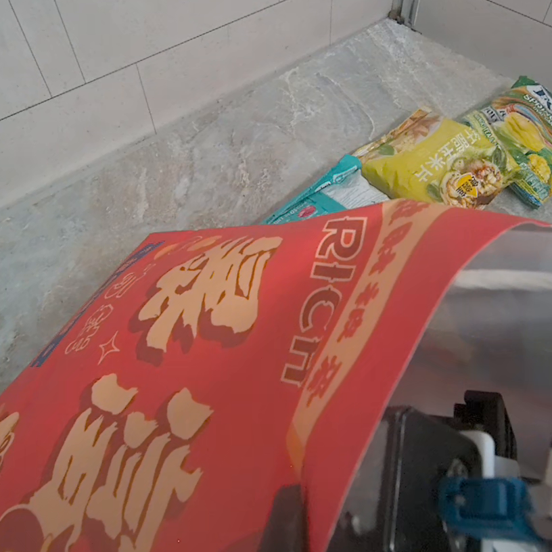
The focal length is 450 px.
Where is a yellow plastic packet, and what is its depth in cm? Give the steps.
Pixel: (436, 160)
Edge pixels: (362, 146), (518, 169)
Apparent span = √((518 − 362)² + (169 − 146)²) = 158 px
True span ≈ 16.9 cm
Depth = focal length × true span ÷ apparent span = 450 × 16.9 ÷ 158 = 48.1 cm
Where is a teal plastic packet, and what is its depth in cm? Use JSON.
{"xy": [341, 191], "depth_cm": 46.9}
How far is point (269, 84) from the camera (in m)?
0.587
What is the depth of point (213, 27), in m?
0.543
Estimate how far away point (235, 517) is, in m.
0.104
